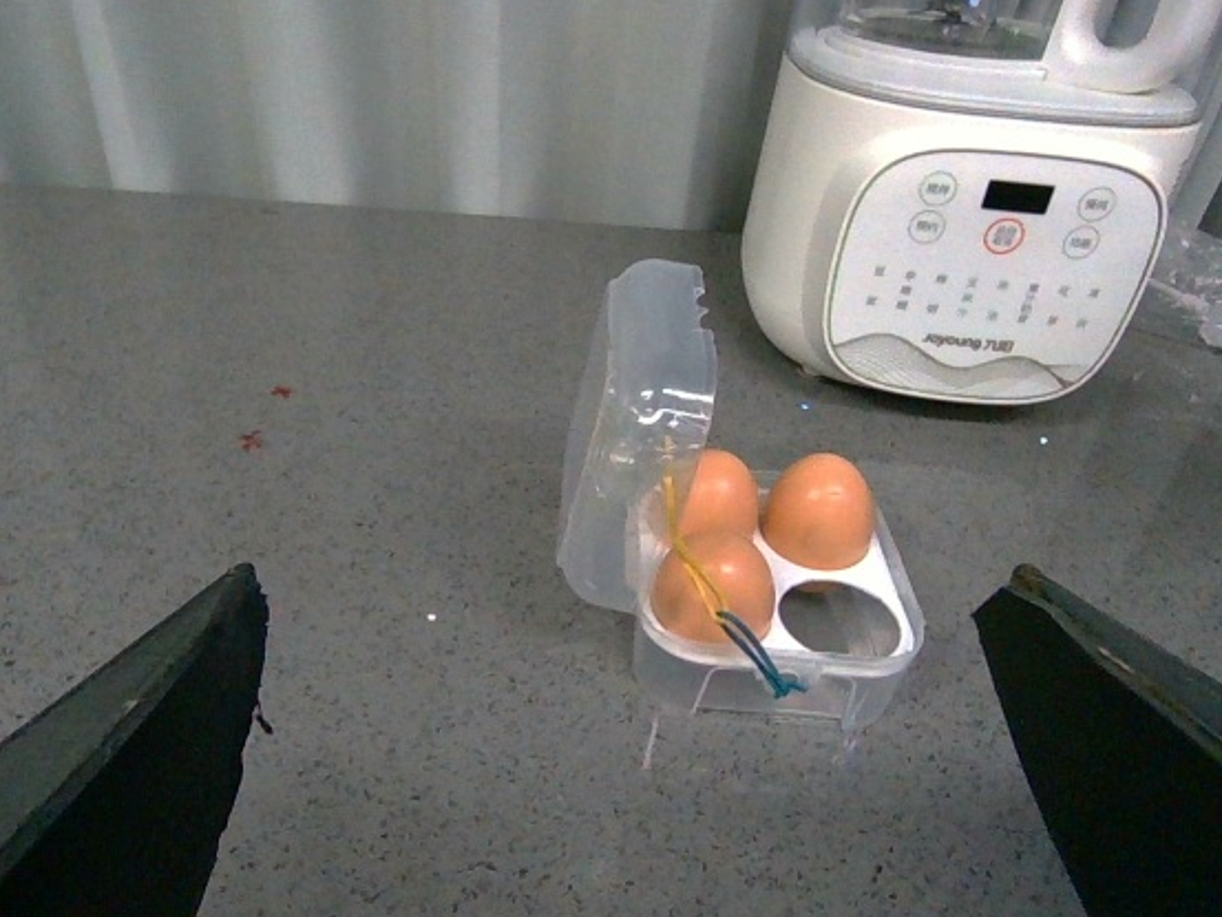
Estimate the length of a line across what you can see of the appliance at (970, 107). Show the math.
Actual span ~ 19.6 cm
Opposite edges: (782, 63), (1184, 158)
Apparent span = sqrt((1184 - 782)**2 + (158 - 63)**2) = 413 px
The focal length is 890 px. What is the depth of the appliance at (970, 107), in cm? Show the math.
Distance = focal length * actual span / apparent span = 890 * 19.6 / 413 = 42.2 cm
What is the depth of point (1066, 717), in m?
0.09
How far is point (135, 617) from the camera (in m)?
0.34
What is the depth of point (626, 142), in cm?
68.1
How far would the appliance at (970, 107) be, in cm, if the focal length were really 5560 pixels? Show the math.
Distance = focal length * actual span / apparent span = 5560 * 19.6 / 413 = 263.9 cm
